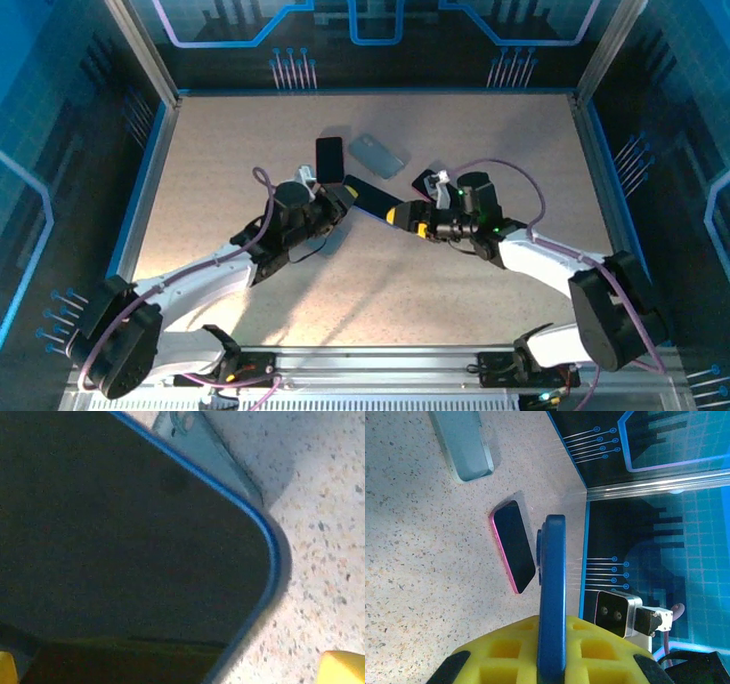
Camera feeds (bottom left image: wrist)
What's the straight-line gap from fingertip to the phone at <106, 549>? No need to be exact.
0.03 metres.

